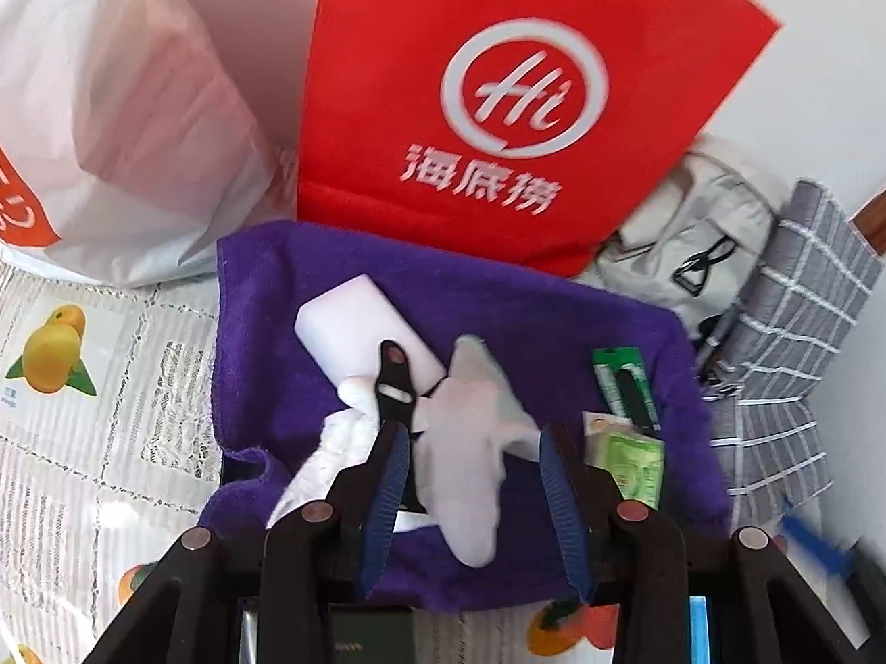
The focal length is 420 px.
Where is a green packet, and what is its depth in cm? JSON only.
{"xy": [632, 456], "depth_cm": 25.1}
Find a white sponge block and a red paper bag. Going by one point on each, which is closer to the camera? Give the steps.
White sponge block: at (343, 325), depth ≈ 22.0 cm
Red paper bag: at (520, 51), depth ≈ 16.8 cm
Compare the depths: 16.8 < 22.0
Closer to the camera: red paper bag
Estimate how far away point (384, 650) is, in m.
0.130
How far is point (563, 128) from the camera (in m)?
0.207
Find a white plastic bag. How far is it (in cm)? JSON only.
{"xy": [167, 134], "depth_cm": 14.0}
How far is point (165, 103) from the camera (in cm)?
12.9
